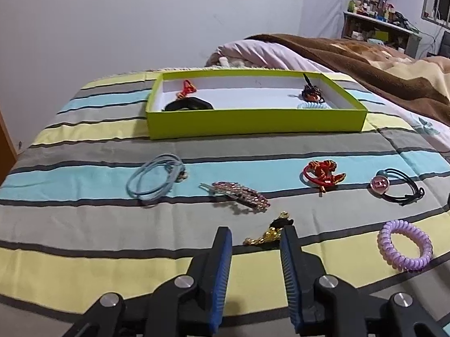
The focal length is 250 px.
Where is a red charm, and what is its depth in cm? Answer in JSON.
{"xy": [324, 178], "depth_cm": 23.0}
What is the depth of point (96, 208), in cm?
18.0
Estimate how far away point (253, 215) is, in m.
0.197
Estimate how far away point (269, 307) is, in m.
0.137
